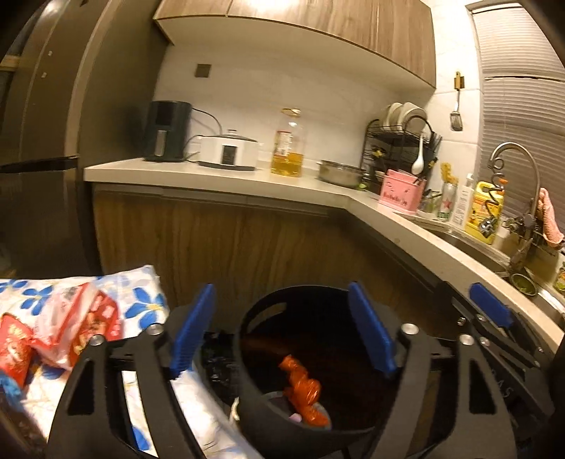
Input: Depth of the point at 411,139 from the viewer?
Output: ~89.1 cm
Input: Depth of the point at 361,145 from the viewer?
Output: ~124.1 cm
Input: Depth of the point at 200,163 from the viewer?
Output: ~90.2 cm
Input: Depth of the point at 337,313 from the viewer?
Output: ~31.8 cm
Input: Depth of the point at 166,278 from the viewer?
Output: ~74.8 cm
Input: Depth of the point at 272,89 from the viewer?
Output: ~104.8 cm
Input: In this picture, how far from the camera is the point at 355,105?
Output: ~114.1 cm
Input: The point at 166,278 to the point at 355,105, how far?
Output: ~138.1 cm
